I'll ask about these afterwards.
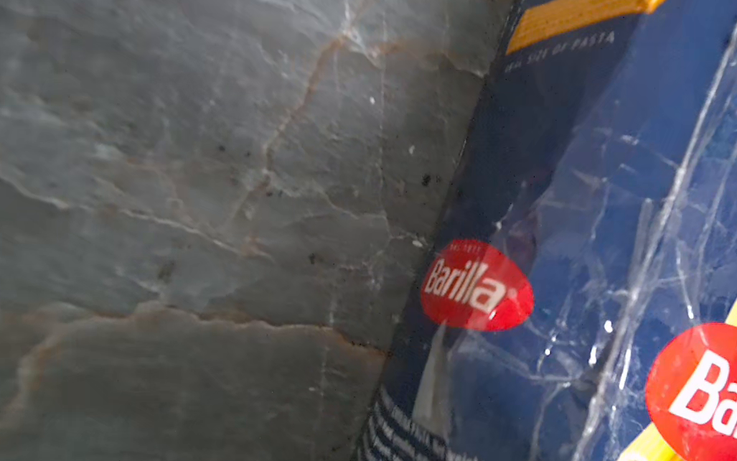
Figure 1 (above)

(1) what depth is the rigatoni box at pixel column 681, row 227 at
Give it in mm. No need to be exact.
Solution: 81
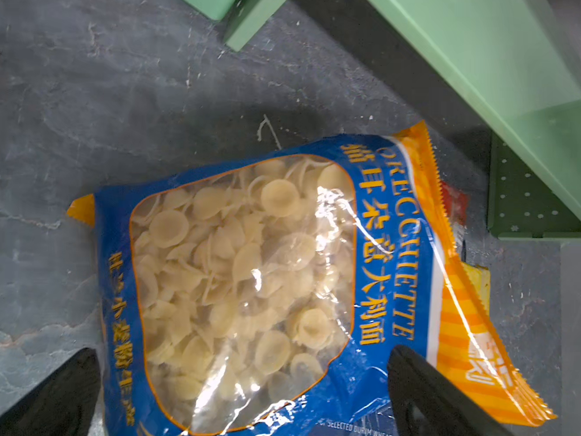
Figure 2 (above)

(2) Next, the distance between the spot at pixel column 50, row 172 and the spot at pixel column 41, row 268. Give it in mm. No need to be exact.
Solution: 57
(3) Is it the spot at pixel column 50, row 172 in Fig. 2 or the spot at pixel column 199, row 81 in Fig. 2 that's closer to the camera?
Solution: spot at pixel column 50, row 172 in Fig. 2
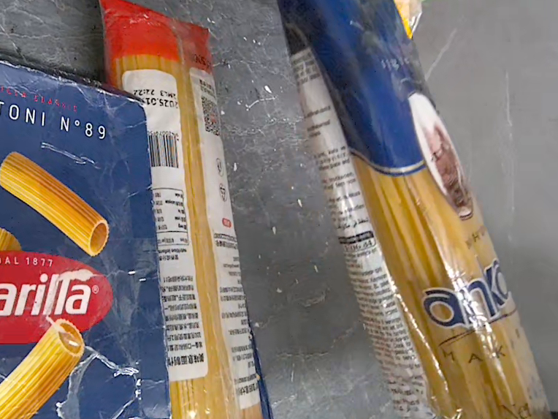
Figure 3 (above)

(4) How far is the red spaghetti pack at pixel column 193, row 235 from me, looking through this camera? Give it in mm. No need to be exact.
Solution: 272
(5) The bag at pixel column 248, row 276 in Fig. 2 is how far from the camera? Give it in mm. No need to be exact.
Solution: 158
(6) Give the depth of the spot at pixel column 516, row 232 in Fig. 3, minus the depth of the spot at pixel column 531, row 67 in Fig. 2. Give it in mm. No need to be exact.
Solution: 477
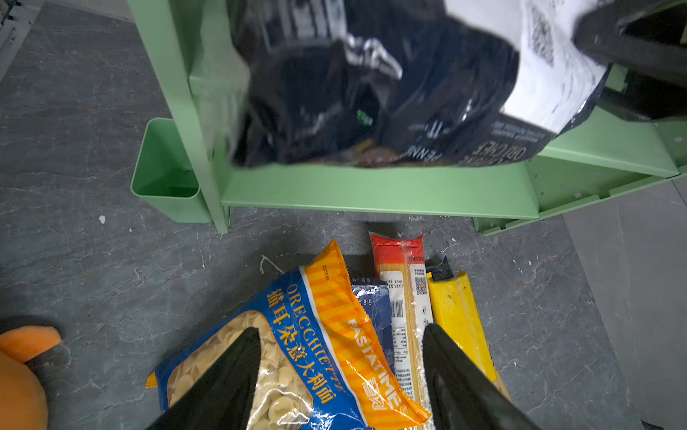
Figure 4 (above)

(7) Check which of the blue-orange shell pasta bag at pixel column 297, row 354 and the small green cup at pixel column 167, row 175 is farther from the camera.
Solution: small green cup
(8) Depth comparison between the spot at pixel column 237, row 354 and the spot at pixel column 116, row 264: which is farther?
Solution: spot at pixel column 116, row 264
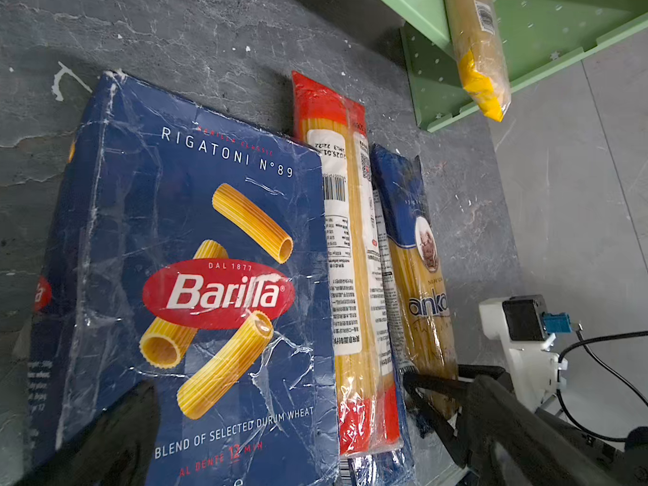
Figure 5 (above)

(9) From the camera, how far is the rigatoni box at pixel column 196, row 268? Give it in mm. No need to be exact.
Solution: 166
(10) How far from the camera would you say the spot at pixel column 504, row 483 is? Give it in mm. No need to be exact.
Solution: 86
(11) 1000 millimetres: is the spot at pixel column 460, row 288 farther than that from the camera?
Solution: No
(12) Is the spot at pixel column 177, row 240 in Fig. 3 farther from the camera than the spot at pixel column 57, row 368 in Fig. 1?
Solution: Yes
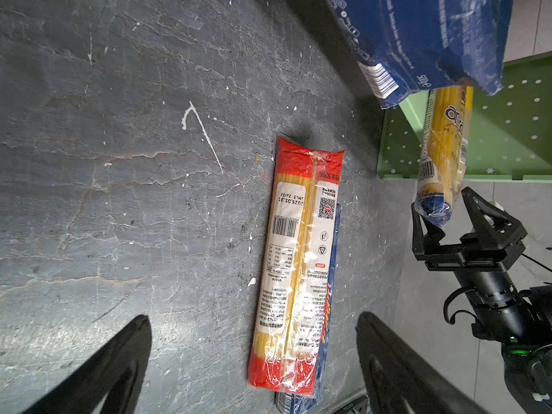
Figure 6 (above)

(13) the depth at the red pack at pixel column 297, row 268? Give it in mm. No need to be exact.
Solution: 279
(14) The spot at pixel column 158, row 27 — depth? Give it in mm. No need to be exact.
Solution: 175
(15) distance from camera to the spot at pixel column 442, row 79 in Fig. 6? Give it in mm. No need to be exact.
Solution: 155
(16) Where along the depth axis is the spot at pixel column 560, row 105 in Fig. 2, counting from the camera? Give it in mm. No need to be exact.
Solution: 365
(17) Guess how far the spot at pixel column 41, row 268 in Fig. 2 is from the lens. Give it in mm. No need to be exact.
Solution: 162
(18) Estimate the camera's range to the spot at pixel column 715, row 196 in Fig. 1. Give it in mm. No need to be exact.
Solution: 86
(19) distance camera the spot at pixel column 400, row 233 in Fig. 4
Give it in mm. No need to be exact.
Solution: 450
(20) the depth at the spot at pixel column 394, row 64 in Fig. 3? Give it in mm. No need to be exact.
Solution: 256
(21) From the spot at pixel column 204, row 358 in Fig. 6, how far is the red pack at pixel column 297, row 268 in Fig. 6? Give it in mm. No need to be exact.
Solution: 132
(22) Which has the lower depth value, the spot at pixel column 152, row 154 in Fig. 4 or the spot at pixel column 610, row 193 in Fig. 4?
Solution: spot at pixel column 152, row 154 in Fig. 4
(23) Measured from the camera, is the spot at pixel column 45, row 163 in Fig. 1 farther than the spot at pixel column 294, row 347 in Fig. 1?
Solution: No
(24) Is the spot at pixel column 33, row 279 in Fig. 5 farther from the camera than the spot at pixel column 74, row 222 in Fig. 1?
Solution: Yes
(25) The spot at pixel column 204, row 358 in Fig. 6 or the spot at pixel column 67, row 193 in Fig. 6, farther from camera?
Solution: spot at pixel column 204, row 358 in Fig. 6
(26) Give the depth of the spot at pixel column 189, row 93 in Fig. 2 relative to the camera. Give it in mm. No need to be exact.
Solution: 227
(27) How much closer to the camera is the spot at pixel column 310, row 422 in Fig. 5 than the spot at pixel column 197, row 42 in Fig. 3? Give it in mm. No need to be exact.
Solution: 123
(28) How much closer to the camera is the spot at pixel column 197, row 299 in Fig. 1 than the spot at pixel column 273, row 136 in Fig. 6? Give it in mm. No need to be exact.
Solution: 183
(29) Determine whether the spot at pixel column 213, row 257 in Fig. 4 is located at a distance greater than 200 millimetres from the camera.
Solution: Yes
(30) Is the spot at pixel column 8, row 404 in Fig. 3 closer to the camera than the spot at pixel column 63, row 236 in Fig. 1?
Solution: No
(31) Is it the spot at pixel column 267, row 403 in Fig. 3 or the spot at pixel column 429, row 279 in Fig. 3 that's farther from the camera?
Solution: spot at pixel column 267, row 403 in Fig. 3
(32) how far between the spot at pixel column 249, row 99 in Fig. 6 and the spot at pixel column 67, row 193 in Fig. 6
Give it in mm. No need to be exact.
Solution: 187
